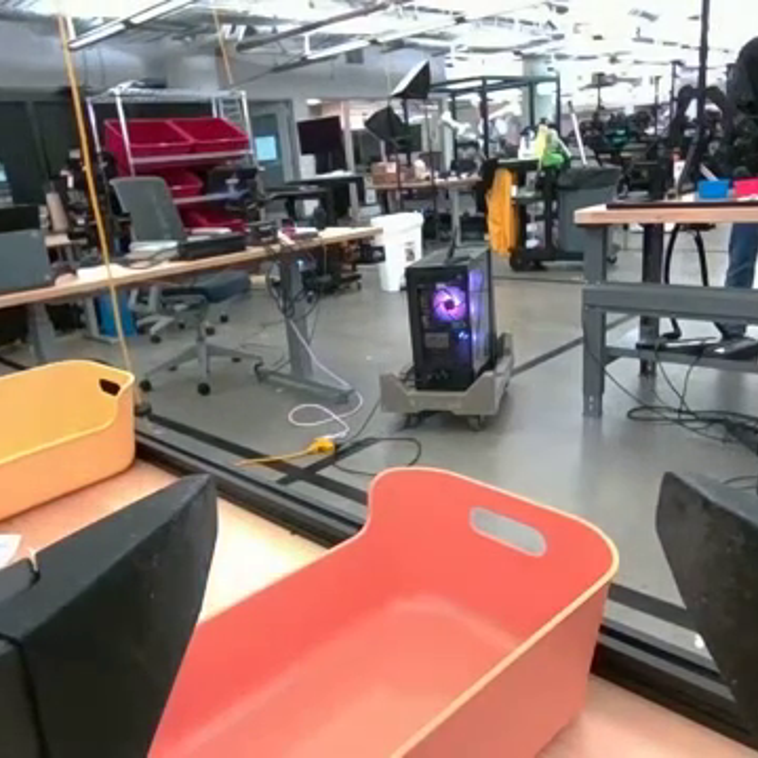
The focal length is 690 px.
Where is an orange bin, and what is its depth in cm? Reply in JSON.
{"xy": [411, 651], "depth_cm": 34.8}
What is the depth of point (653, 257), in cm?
248.3
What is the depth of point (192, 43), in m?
4.70
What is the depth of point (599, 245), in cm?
240.8
